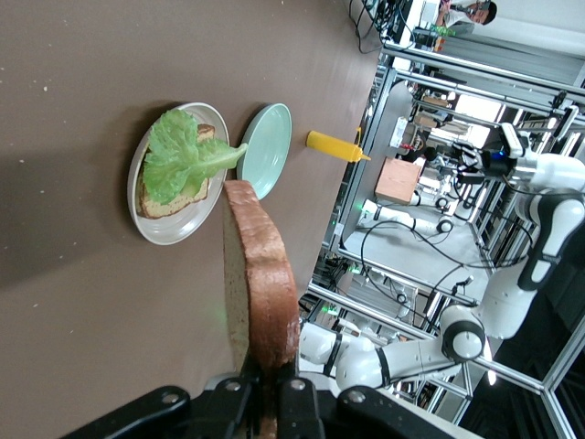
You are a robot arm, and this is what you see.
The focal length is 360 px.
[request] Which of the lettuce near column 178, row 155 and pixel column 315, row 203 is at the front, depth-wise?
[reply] The lettuce near column 178, row 155.
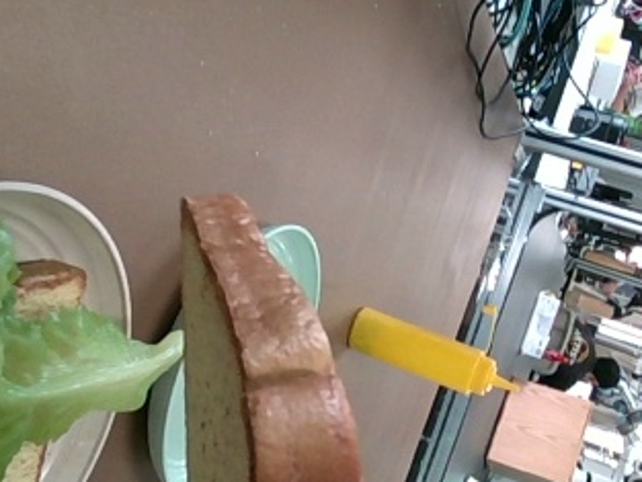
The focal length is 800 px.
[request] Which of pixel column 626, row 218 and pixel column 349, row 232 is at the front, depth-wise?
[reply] Pixel column 349, row 232.
